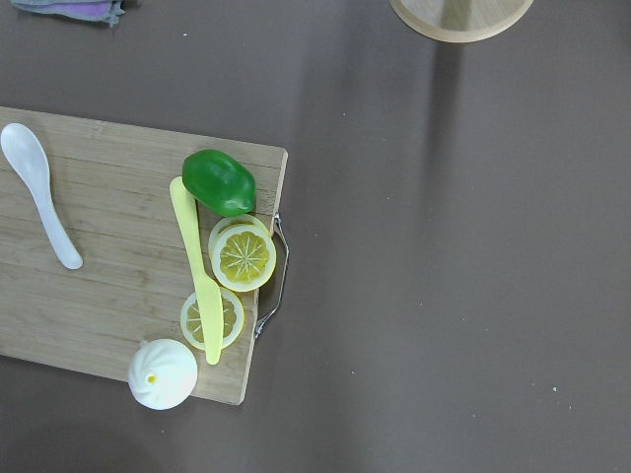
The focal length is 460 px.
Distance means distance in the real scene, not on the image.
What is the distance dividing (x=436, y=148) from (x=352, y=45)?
5.08 inches

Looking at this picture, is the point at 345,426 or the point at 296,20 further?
the point at 296,20

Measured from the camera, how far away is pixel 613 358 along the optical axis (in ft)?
1.300

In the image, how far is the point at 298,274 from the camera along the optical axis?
427 millimetres

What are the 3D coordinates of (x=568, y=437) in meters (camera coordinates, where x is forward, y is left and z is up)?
(0.394, -0.218, -0.175)

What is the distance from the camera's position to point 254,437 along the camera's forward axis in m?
0.418

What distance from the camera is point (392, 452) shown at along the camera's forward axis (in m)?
0.406

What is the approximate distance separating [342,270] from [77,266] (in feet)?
0.815

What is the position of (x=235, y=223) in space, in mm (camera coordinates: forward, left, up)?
(410, 73, 11)

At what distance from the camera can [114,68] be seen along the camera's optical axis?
0.462 meters

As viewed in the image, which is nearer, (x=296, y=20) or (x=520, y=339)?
(x=520, y=339)

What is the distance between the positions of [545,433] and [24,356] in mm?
481

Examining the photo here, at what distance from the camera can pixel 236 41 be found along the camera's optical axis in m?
0.453

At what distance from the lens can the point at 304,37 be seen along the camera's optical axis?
0.447 meters

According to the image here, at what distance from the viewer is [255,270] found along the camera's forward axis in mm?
399

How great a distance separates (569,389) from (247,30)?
17.68 inches

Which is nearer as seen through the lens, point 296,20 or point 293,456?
point 293,456

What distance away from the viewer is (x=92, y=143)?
441 mm

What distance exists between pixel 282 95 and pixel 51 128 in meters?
0.229

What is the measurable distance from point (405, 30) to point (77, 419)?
1.599 ft

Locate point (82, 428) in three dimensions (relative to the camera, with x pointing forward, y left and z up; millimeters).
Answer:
(432, 223, -184)
